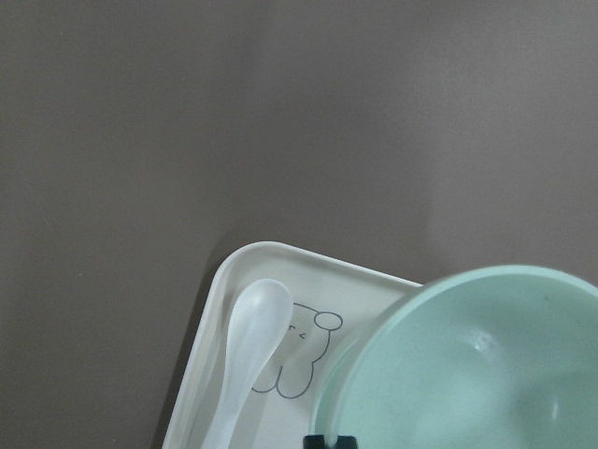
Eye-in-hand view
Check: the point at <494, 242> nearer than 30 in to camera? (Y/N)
Y

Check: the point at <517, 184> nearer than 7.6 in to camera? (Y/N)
N

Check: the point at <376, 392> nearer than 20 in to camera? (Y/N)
Y

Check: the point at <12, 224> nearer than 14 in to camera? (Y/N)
Y

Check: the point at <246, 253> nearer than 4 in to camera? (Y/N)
N

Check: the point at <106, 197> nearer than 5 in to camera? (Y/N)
N

